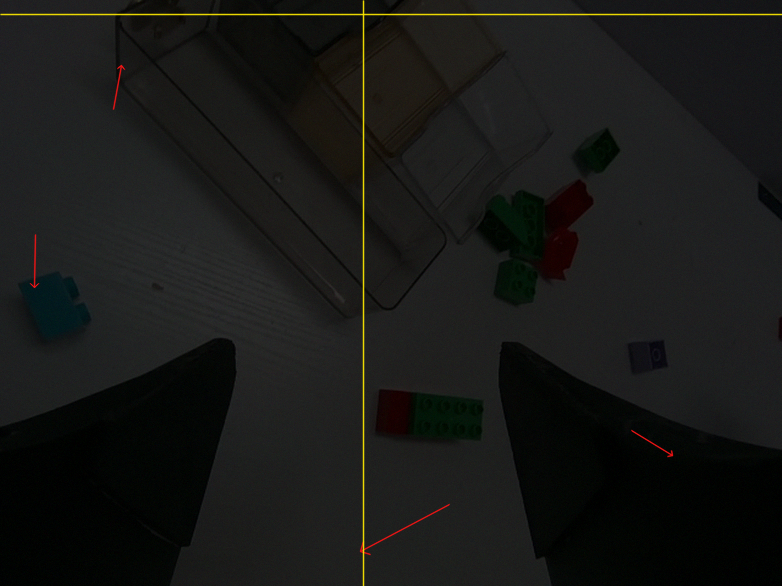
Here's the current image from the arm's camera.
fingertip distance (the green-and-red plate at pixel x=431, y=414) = 22.0 centimetres
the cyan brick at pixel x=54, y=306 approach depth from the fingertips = 7.6 centimetres
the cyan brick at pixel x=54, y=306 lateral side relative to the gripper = left
